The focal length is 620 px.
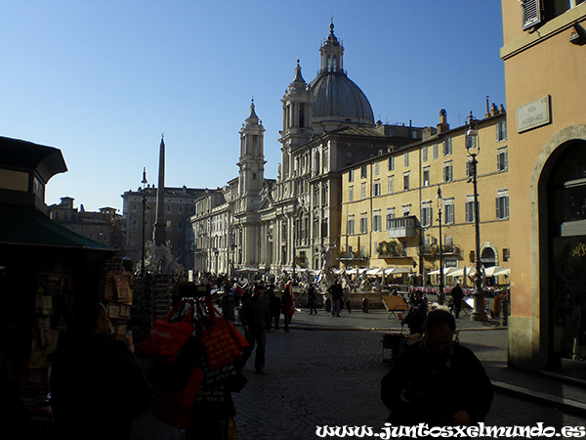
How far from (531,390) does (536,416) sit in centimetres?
130

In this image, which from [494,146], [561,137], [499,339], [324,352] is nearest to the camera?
[561,137]

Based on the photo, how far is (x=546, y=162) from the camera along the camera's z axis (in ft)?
35.6

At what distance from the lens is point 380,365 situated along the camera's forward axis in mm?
12398

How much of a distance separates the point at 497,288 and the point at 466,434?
1428 inches

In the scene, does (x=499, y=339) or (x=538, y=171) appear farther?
(x=499, y=339)

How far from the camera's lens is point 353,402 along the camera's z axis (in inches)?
338

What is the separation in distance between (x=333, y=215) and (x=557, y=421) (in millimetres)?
59393

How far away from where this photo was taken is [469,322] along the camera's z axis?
24.0 metres

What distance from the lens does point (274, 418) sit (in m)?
7.62

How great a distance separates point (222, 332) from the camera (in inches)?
219

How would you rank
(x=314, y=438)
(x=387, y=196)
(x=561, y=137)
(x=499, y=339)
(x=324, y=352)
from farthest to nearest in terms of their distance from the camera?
(x=387, y=196), (x=499, y=339), (x=324, y=352), (x=561, y=137), (x=314, y=438)

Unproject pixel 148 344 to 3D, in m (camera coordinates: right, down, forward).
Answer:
(-1.21, 1.04, 5.21)

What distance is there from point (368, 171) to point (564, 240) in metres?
49.3

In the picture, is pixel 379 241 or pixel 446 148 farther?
pixel 379 241

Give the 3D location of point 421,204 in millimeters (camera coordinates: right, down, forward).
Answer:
(10484, -1236, 50719)

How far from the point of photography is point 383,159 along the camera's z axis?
57.0 meters

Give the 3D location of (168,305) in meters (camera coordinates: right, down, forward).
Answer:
(-2.70, 1.85, 13.48)

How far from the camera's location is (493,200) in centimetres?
4253

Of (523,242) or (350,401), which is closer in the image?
(350,401)

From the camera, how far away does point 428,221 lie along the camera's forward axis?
4972cm

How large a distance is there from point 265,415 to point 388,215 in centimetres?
4883

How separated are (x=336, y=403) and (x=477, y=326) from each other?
15132 mm
